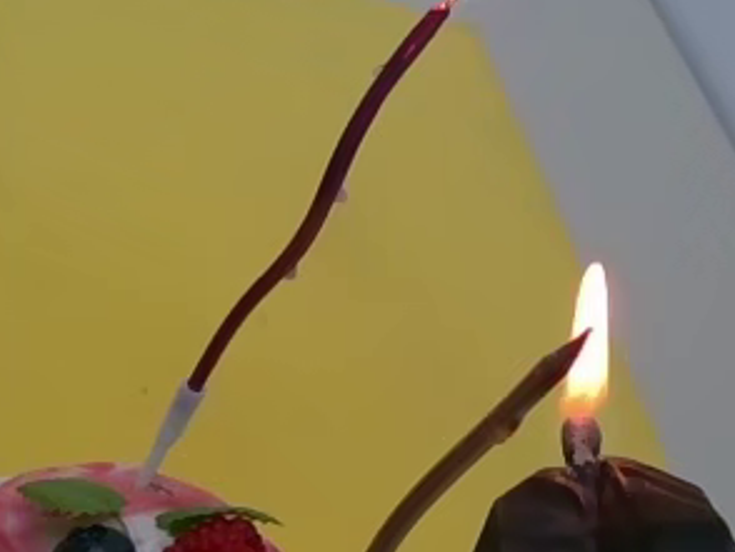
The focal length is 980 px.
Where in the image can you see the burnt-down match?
(581, 440)

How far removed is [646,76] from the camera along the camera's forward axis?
0.775 meters

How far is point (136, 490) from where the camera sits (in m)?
0.216

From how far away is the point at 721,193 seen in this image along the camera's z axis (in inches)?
28.33

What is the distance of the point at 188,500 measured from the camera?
0.216 m
